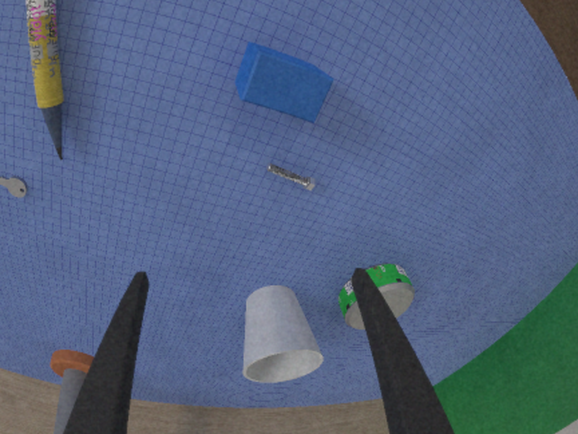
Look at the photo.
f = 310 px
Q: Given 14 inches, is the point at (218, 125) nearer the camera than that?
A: Yes
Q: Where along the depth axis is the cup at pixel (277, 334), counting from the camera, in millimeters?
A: 259 millimeters
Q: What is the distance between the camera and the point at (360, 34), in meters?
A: 0.174 meters
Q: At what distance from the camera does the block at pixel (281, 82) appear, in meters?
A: 0.146 meters
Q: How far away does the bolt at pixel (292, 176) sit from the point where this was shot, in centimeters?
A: 22.4 centimeters
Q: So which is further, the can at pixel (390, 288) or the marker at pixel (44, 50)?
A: The can
